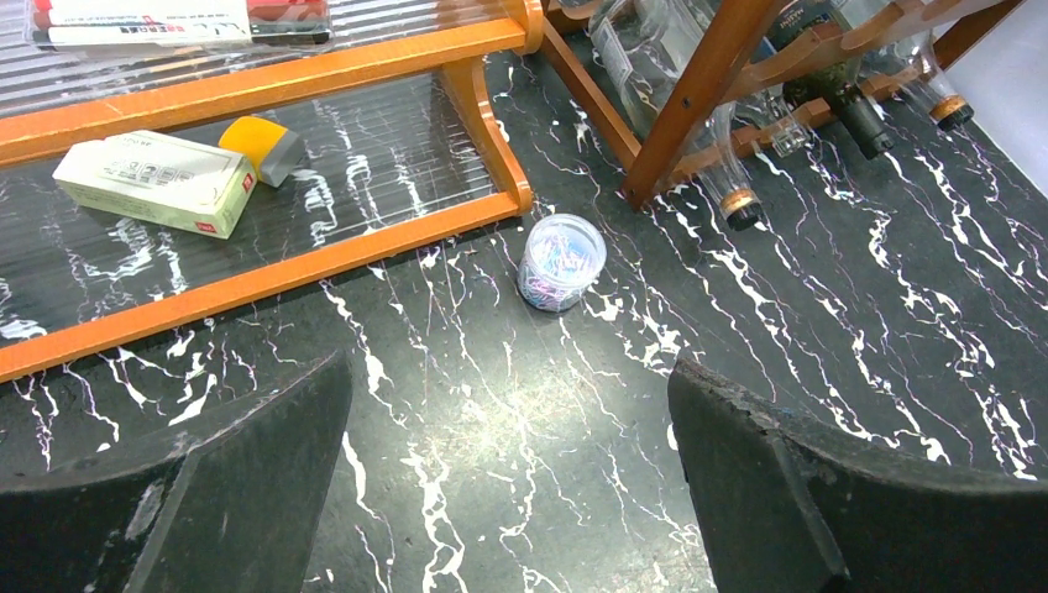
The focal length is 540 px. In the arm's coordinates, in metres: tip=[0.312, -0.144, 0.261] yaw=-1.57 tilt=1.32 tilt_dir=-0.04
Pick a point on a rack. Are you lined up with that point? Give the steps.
Rack: pixel (722, 77)
Going straight down, the gripper lands at: (450, 475)
Offset right in the image: about 0.151 m
Offset up in the image: about 0.227 m
Image right, in the arm's axes = (cos(yaw), sin(yaw)) = (cos(-1.57), sin(-1.57)) = (0.001, -1.000)
Image up, in the arm's axes = (-sin(yaw), cos(yaw)) = (1.000, 0.001)
Move = offset right * image right + offset up * image up = 0.151 * (0.001, -1.000) + 0.227 * (1.000, 0.001) = (0.227, -0.151) m
New position = tip + move = (0.312, -0.144) + (0.227, -0.151) = (0.539, -0.295) m
Length of the move = sqrt(0.227^2 + (-0.151)^2) = 0.273 m
Lined up (within 0.02 m)? 0.273 >= 0.02, so no
